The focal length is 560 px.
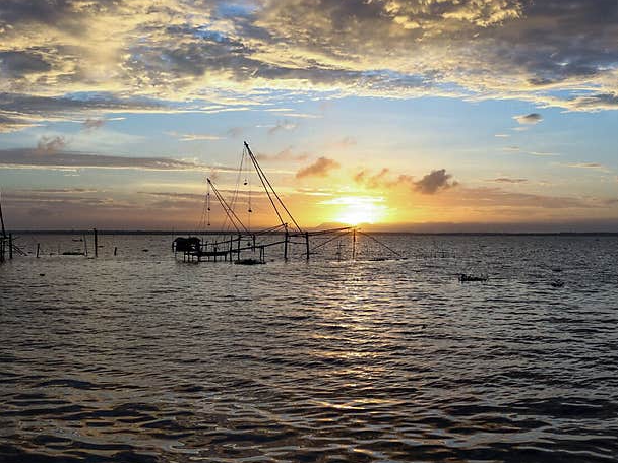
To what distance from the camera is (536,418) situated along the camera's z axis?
13.0 metres

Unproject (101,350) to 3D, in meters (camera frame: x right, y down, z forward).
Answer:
(-8.05, 4.68, 22.12)

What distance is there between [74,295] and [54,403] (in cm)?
3047

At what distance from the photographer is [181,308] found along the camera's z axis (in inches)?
1421

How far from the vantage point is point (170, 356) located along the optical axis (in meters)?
20.9

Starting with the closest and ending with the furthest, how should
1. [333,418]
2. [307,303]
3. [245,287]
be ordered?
[333,418], [307,303], [245,287]

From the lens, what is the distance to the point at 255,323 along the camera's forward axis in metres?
29.8

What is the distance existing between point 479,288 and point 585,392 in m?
34.5

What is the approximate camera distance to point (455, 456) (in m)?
10.6

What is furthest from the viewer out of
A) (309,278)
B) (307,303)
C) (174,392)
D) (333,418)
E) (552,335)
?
(309,278)

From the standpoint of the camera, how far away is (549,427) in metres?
12.3

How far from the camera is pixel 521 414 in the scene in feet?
43.8

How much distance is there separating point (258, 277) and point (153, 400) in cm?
4919

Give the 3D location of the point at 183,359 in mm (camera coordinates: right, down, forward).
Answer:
(-4505, 4676, 20313)

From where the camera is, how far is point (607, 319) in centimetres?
3013

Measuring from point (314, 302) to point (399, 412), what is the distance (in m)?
27.1

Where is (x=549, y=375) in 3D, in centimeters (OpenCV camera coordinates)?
(788, 473, 1756)

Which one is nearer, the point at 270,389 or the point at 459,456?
the point at 459,456

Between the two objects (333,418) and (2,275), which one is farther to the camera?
(2,275)

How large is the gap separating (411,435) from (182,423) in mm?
5243

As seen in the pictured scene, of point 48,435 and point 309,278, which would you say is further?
point 309,278

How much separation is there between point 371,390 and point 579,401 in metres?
5.72

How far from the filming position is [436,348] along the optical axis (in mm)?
22374
